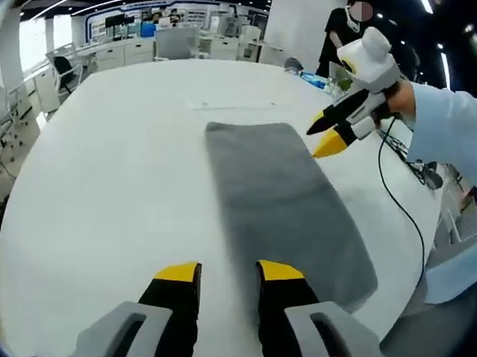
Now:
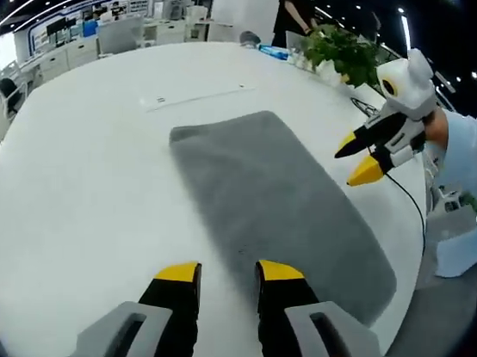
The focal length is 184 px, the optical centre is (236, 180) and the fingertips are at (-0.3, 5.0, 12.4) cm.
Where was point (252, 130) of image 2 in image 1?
[271, 134]
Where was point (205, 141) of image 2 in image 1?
[231, 136]
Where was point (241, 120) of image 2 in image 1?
[263, 126]
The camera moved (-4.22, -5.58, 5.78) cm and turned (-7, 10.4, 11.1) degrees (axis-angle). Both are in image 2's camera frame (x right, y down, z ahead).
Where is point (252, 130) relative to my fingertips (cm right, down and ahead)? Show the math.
Match in image 1: (271, 134)
Lens distortion: small
Corrected for the turn = (271, 134) rotated by (7, -10.4, -11.1) degrees = (226, 107)
Disparity in x = 226 - 252 = -26 px
Pixels from centre = 226 - 236 = -10 px
Depth = (focal length * move right - pixels from centre * move ahead) / disparity = (184 * (-4.22) - (-10) * 5.78) / (-26) = (-776.48 - (-57.8)) / (-26) = -718.68 / (-26) = 27.6 cm
Right of the camera ≈ 2.5 cm
Down from the camera ≈ -7.8 cm
From the fingertips = (right, down, depth) - fingertips = (2.5, -7.8, 27.6) - (-0.3, 5.0, 12.4) = (2.8, -12.8, 15.2) cm
Between the fingers? no
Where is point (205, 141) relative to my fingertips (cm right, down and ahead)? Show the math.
Match in image 1: (231, 136)
Lens distortion: small
Corrected for the turn = (231, 136) rotated by (7, -10.4, -11.1) degrees = (185, 115)
Disparity in y = 115 - 141 = -26 px
Pixels from centre = 115 - 180 = -65 px
Depth = (focal length * move down - pixels from centre * move ahead) / disparity = (184 * (-5.58) - (-65) * 5.78) / (-26) = (-1026.72 - (-375.7)) / (-26) = -651.02 / (-26) = 25.0 cm
Right of the camera ≈ -4.4 cm
Down from the camera ≈ -5.5 cm
From the fingertips = (right, down, depth) - fingertips = (-4.4, -5.5, 25.0) - (-0.3, 5.0, 12.4) = (-4.1, -10.5, 12.6) cm
Between the fingers? no
